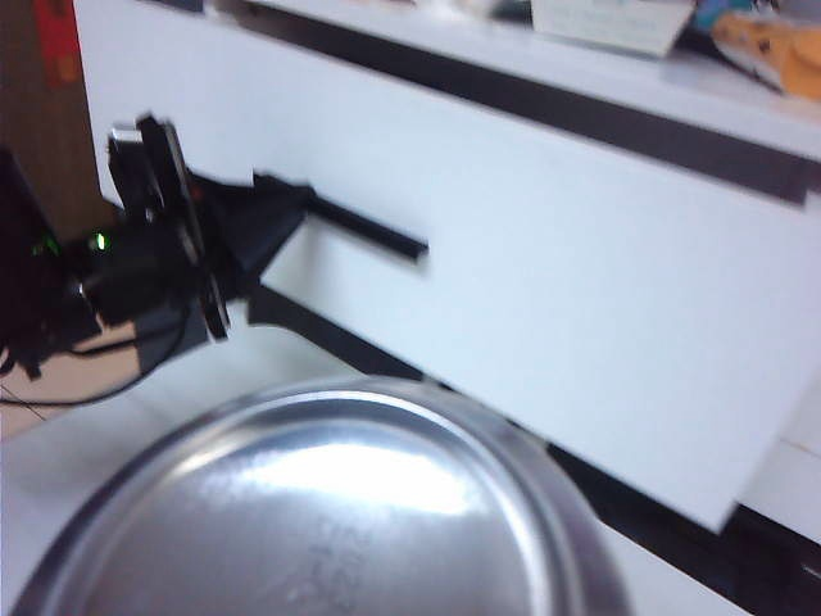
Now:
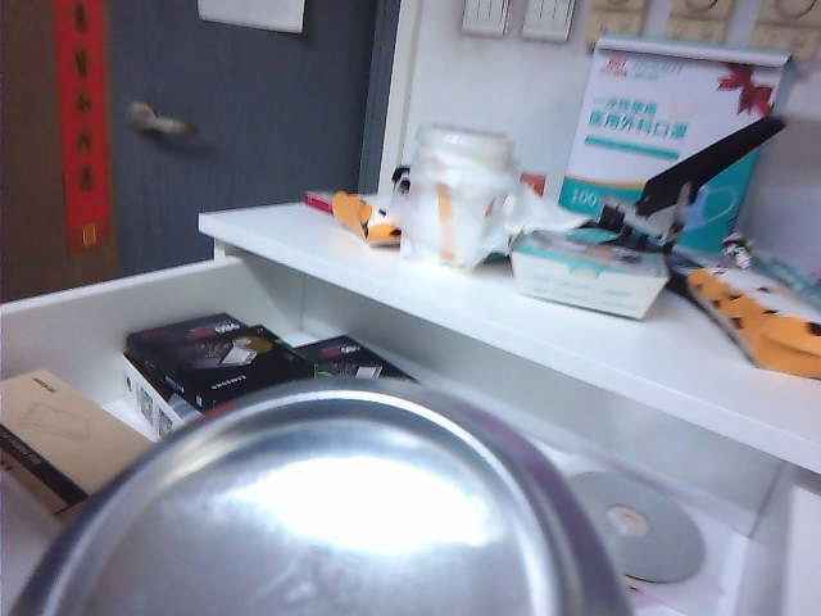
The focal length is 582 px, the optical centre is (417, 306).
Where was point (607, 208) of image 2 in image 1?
out of view
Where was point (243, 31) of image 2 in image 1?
out of view
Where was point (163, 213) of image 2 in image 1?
hidden
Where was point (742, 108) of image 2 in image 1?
out of view
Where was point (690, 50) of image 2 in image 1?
out of view
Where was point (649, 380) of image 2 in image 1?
[672, 87]
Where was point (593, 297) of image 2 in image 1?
[614, 32]
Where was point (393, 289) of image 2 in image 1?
[402, 23]
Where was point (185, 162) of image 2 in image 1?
out of view
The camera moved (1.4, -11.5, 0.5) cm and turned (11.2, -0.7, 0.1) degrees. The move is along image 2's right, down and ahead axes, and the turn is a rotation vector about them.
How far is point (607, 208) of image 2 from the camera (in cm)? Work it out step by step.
Match in image 1: out of view, so can't triangulate
Estimated depth ≈ 73.8 cm
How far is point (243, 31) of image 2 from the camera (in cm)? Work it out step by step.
Match in image 1: out of view, so can't triangulate
Estimated depth ≈ 111.9 cm
